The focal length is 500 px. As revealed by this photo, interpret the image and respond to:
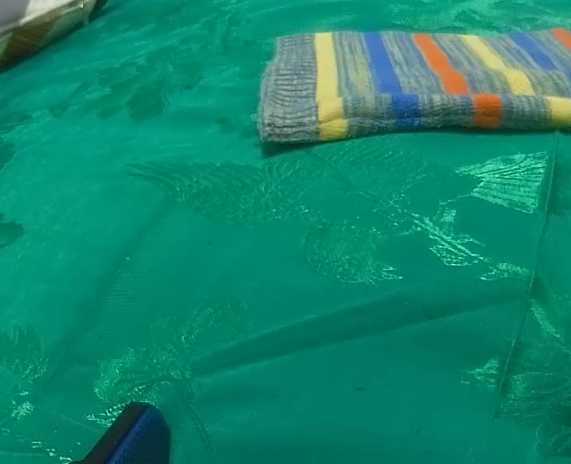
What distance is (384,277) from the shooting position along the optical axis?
11.6 centimetres

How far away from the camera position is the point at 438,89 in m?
0.174

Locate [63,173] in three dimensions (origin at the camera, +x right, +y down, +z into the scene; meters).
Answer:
(-0.088, -0.023, 0.182)

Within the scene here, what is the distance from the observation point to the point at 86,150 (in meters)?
0.194

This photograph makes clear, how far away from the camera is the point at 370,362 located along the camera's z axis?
9.9cm

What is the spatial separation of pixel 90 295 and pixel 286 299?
54mm

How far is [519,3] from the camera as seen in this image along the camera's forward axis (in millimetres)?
284

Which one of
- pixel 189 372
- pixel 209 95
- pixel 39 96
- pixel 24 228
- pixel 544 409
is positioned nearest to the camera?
pixel 544 409

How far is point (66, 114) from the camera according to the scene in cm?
23.2

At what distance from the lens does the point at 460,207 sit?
132 millimetres

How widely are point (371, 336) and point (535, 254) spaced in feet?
0.156

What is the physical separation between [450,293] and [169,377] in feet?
0.216

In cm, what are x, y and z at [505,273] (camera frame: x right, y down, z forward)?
(5.2, 1.0, 11.0)

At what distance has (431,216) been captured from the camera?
0.428ft

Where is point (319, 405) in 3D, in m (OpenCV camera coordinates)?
(0.006, 0.034, 0.094)

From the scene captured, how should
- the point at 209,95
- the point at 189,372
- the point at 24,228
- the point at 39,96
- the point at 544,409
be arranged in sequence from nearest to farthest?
the point at 544,409, the point at 189,372, the point at 24,228, the point at 209,95, the point at 39,96

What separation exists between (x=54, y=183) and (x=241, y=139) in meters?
0.074

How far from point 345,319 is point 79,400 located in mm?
64

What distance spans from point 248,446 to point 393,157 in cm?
10.1

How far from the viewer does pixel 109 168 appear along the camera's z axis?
0.583 ft

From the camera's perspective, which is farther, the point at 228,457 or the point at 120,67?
the point at 120,67

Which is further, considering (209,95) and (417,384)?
(209,95)

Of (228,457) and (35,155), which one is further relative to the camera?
(35,155)
